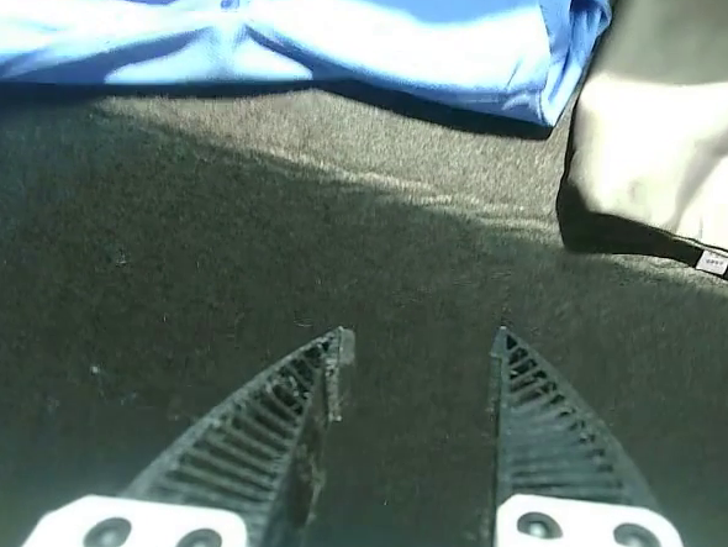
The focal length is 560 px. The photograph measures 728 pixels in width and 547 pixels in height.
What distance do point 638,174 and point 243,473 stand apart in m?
0.240

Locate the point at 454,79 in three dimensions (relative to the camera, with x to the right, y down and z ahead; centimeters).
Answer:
(4.3, -9.2, 26.3)

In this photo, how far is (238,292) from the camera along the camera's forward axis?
0.290 metres

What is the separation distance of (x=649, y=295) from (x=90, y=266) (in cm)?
28.8

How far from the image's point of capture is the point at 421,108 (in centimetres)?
28.2

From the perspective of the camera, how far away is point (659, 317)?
0.291m

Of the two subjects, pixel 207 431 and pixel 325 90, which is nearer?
pixel 207 431

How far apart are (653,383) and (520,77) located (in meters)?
0.172

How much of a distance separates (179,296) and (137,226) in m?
0.042

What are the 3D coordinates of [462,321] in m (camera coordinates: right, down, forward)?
(0.051, 0.025, 0.292)

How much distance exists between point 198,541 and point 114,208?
0.246 metres

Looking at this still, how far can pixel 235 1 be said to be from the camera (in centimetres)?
26.7

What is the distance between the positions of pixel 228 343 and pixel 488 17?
20.6cm

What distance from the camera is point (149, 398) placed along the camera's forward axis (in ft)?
0.971

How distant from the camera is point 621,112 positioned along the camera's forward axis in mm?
267

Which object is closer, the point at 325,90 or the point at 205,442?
the point at 205,442

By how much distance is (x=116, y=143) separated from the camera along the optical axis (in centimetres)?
28.3

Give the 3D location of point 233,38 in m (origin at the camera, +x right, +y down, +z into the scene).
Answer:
(-0.064, -0.114, 0.272)

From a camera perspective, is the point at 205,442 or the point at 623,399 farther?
the point at 623,399

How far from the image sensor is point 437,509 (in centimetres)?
30.0

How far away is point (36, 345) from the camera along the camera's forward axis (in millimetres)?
292
